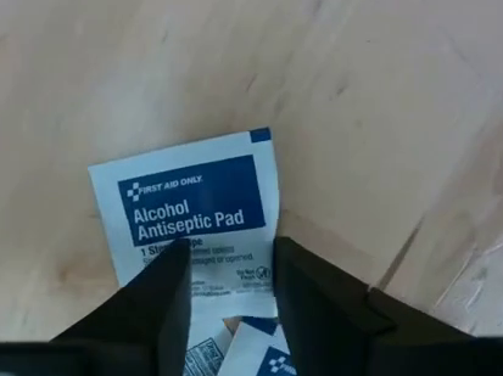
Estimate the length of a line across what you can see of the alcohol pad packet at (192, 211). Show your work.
Physical size ≈ 4.7 cm
Endpoints: (178, 145), (219, 331)
Size in pixels = √((219 - 178)² + (331 - 145)²) = 190 px
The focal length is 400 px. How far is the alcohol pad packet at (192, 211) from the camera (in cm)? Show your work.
Depth = focal length × physical size / size in pixels = 400 × 4.7 / 190 = 9.9 cm
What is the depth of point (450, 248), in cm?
9.4
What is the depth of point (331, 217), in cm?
9.4
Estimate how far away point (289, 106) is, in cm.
8.9
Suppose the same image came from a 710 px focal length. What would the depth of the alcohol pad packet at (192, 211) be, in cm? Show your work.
Depth = focal length × physical size / size in pixels = 710 × 4.7 / 190 = 17.6 cm
